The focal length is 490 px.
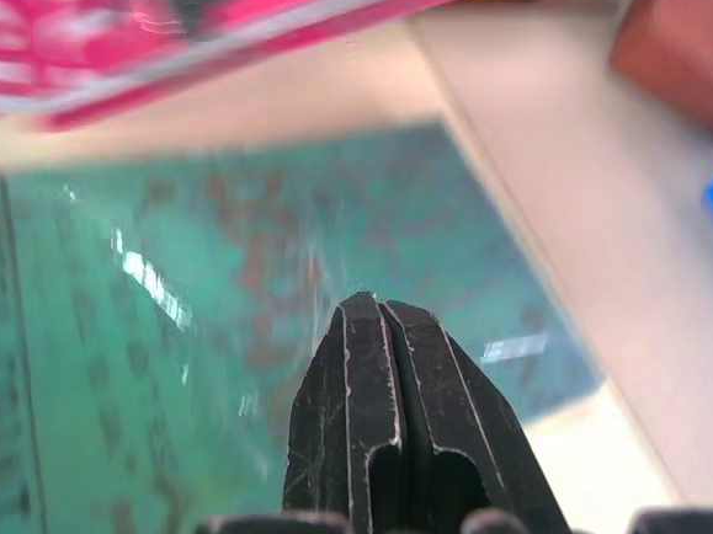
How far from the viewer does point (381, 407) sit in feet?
0.205

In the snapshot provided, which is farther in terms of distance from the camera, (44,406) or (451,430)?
(44,406)

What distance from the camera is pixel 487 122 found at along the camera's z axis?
33.0 cm

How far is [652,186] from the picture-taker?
35.3 centimetres

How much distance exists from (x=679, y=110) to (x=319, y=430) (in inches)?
17.28

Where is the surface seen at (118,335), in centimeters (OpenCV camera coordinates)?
(-8.4, 2.4, 16.9)

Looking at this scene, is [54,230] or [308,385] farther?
[54,230]

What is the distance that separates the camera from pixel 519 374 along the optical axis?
0.706ft

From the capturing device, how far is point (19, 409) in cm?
14.8

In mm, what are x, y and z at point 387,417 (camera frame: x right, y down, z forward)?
(4, 19, 61)

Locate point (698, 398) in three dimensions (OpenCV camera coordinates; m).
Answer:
(0.192, 0.074, 0.278)

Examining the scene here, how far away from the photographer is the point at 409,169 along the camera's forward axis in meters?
0.257

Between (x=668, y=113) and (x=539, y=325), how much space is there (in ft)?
0.934

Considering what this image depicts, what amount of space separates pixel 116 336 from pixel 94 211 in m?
0.055

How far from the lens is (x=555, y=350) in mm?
227

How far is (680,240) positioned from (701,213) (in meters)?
0.040

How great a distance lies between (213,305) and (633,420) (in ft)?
0.728

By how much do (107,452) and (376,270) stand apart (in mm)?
124

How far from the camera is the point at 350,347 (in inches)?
2.80

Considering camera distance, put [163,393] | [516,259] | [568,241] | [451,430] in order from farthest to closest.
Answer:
[568,241] > [516,259] > [163,393] > [451,430]

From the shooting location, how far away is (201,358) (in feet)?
0.575

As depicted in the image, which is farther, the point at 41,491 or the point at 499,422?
the point at 41,491

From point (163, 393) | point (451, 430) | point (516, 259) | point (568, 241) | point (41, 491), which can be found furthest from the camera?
point (568, 241)
